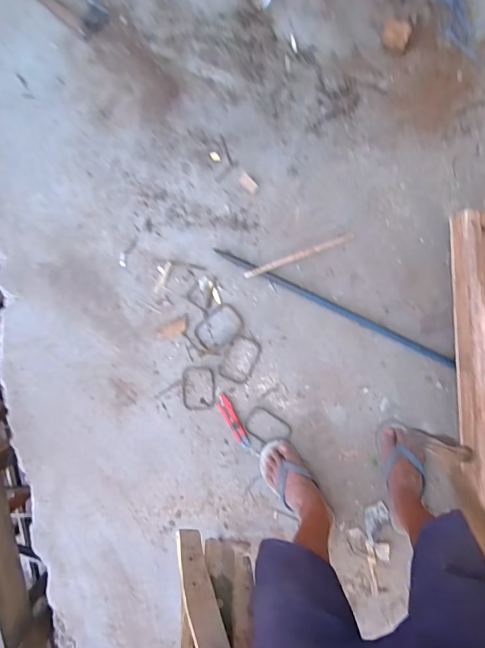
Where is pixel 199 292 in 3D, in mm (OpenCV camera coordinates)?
(-114, -82, 1123)

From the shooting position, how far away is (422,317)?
3.600 feet

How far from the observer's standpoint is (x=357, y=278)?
1102 mm

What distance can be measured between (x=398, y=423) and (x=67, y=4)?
4.427 feet

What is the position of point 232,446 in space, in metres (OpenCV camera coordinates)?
(-0.028, 0.325, 1.141)

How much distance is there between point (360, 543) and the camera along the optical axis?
44.84 inches

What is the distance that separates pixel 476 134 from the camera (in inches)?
42.01

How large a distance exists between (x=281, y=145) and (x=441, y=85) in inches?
16.15

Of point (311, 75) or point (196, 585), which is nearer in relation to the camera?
point (196, 585)

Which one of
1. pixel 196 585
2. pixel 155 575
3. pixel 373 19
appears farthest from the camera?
pixel 155 575

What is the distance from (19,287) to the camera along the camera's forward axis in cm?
113.8

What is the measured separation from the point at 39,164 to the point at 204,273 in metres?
0.520

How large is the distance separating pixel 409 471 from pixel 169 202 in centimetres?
90.8

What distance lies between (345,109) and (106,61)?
62.2cm

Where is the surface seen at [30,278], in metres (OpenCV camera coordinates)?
(-0.573, -0.123, 1.131)

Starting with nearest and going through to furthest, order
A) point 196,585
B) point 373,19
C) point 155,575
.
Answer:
point 196,585
point 373,19
point 155,575

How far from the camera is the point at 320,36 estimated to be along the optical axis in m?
1.065

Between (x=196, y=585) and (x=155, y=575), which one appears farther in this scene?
(x=155, y=575)

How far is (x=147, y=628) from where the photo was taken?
1173mm

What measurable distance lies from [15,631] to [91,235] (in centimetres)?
111.5

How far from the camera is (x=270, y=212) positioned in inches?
43.19

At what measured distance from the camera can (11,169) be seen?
110.2cm
